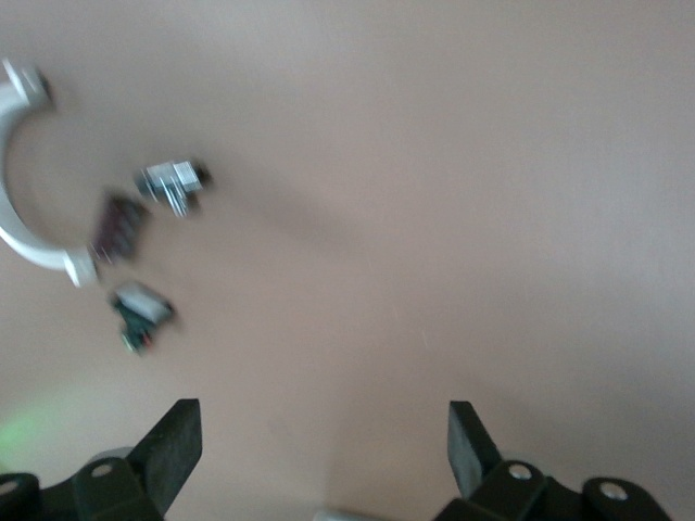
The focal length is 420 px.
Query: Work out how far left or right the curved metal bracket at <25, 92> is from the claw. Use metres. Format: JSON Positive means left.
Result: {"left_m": 0.279}
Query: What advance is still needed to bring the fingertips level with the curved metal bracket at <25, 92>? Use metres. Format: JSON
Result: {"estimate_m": 0.225}
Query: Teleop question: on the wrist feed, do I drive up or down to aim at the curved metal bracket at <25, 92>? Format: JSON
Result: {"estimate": "up"}
